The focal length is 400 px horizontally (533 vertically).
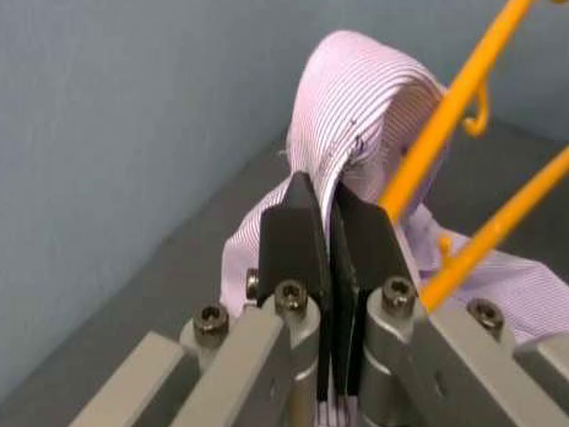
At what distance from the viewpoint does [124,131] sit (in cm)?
49.0

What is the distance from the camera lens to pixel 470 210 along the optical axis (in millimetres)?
499

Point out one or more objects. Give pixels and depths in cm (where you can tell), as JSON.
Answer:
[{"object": "shirt", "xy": [353, 90], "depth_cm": 12.8}, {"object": "hanger", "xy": [464, 100]}]

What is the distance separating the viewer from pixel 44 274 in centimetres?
46.5

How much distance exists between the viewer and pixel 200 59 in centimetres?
54.5

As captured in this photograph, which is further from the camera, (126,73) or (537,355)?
(126,73)

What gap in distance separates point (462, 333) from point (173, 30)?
19.80 inches

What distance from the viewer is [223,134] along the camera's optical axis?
0.617 m

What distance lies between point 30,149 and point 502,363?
0.471 meters

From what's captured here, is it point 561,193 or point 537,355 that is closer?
point 537,355

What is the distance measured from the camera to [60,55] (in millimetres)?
412

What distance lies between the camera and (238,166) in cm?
66.0

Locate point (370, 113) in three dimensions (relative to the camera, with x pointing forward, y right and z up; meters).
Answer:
(0.126, 0.028, 0.024)

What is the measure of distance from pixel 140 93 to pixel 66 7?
112 mm

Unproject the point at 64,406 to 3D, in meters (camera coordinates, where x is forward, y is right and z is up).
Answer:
(0.440, -0.246, -0.162)

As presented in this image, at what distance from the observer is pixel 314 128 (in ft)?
0.426

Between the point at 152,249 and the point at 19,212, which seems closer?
the point at 19,212

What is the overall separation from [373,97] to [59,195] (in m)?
0.436
